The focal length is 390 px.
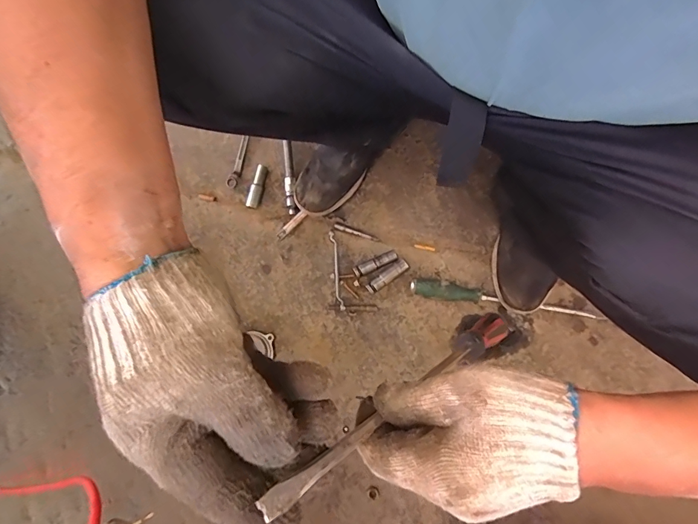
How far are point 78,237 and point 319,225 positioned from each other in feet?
1.67

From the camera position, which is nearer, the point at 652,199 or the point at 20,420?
the point at 652,199

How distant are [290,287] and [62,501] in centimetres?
46.8

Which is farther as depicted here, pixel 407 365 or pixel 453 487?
pixel 407 365

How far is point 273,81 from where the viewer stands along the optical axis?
0.32m

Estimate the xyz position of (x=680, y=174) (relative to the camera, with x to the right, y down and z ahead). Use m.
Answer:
(0.216, -0.057, 0.244)

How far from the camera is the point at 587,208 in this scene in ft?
0.96

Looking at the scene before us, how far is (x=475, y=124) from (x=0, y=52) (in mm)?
315

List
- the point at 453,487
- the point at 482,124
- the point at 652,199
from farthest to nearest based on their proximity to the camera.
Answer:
1. the point at 482,124
2. the point at 652,199
3. the point at 453,487

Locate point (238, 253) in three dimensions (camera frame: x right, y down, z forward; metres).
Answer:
(-0.193, -0.015, 0.680)

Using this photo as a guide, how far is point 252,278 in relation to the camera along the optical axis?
0.67m

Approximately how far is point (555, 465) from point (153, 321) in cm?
20.8

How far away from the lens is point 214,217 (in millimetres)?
701

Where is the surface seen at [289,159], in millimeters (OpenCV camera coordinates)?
(-100, -173, 653)

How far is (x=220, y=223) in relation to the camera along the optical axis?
0.70 metres

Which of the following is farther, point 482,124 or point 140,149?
point 482,124

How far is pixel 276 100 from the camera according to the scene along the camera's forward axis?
1.102ft

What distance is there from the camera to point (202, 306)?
0.620ft

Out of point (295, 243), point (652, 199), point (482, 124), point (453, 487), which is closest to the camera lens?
point (453, 487)

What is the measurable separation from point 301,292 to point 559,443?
0.50 meters

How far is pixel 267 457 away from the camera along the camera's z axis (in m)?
0.19

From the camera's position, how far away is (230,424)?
0.19 metres

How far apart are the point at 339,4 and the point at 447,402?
309mm
